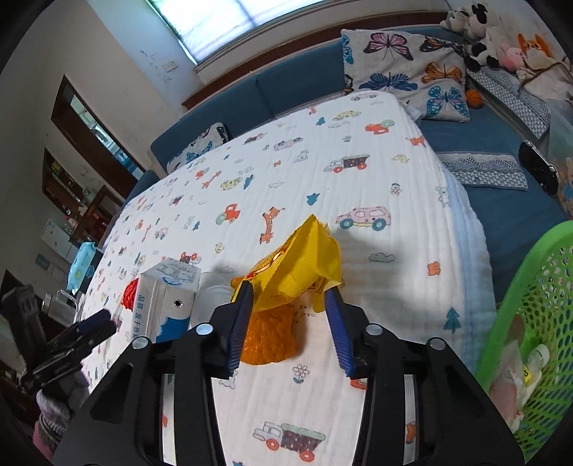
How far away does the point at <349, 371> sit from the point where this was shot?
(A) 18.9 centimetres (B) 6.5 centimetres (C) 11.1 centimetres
B

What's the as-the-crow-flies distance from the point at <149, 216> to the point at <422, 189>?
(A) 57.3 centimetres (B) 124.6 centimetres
A

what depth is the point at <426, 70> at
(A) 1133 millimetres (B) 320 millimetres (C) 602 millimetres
C

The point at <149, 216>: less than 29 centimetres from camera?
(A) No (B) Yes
A

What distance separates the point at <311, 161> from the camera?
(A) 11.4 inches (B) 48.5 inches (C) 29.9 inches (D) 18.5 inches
A

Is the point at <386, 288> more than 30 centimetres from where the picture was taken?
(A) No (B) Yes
A

